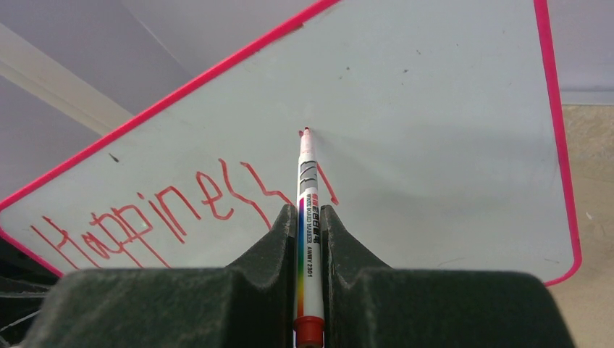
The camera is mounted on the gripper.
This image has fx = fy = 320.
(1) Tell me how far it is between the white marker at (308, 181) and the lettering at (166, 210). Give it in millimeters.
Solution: They're about 155mm apart.
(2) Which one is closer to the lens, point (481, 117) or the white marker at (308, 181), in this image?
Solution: The white marker at (308, 181), I think.
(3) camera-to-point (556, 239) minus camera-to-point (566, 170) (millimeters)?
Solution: Roughly 33mm.
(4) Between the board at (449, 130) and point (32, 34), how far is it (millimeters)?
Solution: 764mm or so.
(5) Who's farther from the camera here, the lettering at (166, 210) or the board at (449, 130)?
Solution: The lettering is more distant.
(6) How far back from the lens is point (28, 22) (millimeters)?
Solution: It's 578mm away.
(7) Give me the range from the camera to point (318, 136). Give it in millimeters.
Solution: About 208mm from the camera.
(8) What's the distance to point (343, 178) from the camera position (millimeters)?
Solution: Roughly 223mm.
